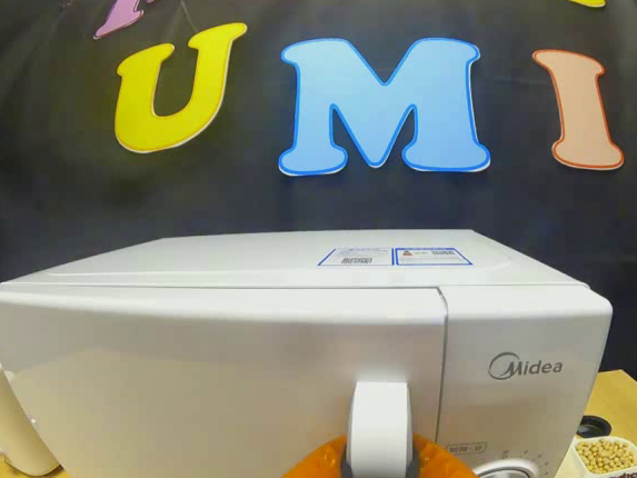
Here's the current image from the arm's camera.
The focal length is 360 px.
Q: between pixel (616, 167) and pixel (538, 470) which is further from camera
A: Pixel (616, 167)
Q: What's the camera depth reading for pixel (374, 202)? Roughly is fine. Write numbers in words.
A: Fifty-eight centimetres
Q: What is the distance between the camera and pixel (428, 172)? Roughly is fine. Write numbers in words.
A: Fifty-six centimetres
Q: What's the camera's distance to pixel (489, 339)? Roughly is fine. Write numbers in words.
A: Eleven centimetres
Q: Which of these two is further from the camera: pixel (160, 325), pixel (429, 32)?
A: Pixel (429, 32)
